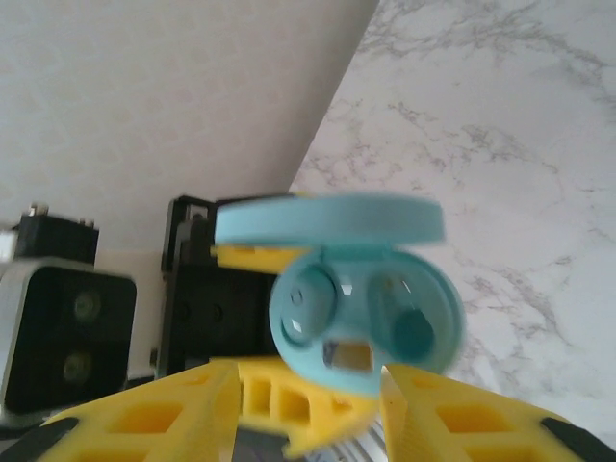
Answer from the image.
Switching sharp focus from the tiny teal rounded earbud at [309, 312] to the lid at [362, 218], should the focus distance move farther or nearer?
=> nearer
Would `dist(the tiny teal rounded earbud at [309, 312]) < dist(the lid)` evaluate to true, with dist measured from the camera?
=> no
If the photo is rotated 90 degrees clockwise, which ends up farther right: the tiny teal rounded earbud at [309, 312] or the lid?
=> the lid
